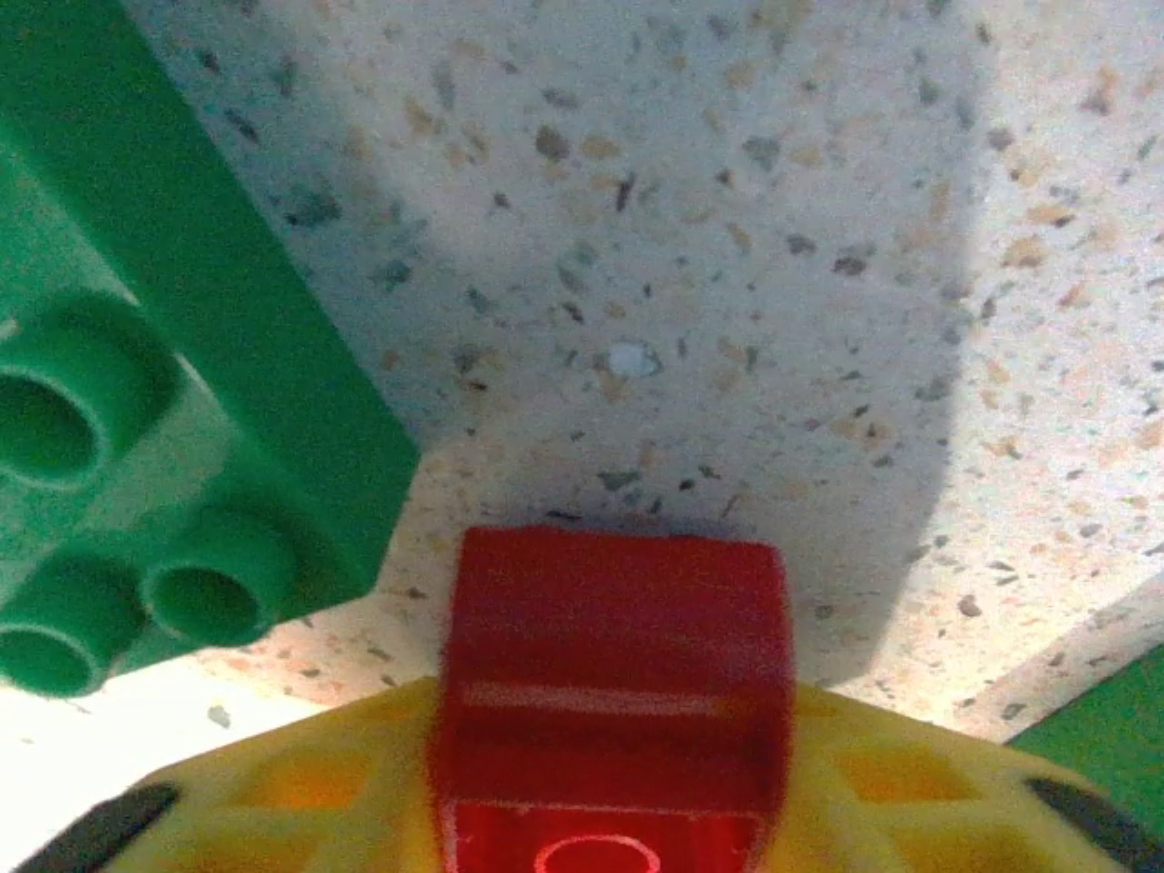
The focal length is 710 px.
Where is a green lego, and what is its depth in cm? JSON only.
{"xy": [208, 468], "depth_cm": 5.0}
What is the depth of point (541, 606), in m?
0.062
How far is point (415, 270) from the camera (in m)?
0.061
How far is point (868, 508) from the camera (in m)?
0.075
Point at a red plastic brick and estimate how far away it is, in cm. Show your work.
Location: (612, 737)
Opposite edges: (442, 700), (790, 700)
Size in the image = 790 - 442 = 348 px
True size ≈ 3.1 cm
Depth = focal length · true size / size in the image = 710 · 3.1 / 348 = 6.3 cm
